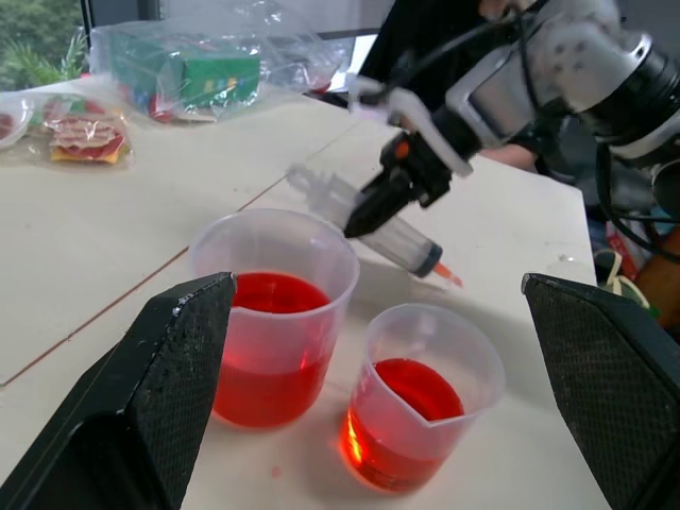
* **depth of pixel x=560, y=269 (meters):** 0.472
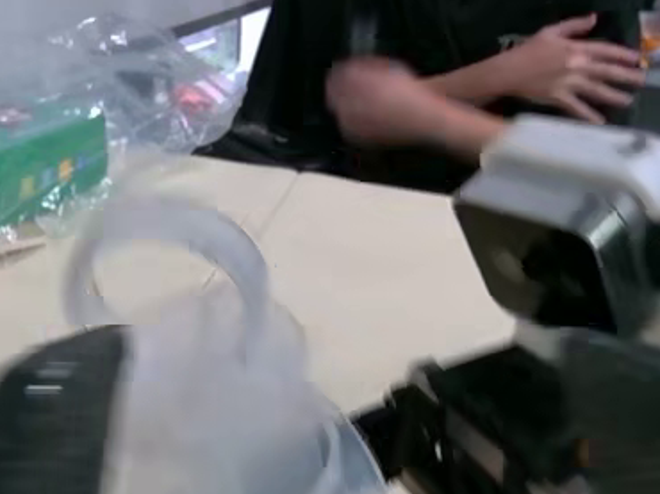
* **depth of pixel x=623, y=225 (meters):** 0.145
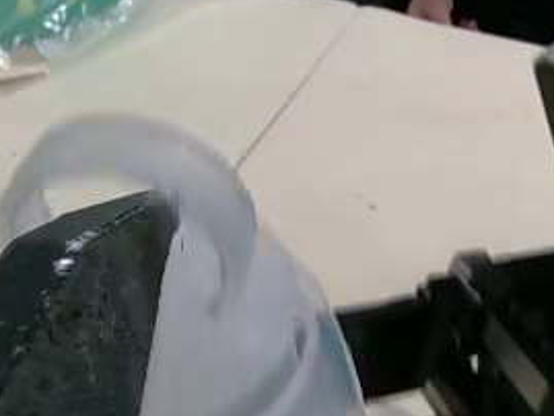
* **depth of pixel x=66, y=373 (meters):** 0.075
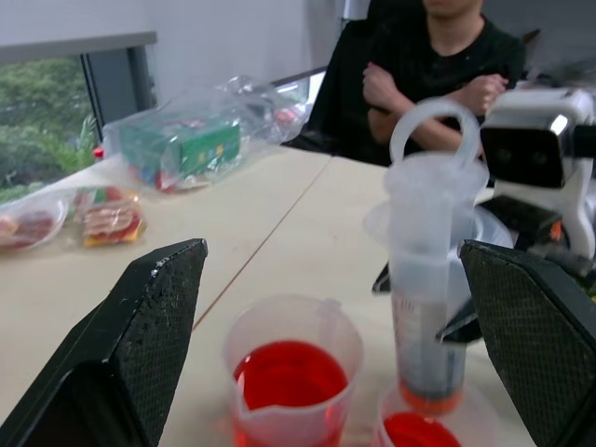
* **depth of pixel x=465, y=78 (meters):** 0.910
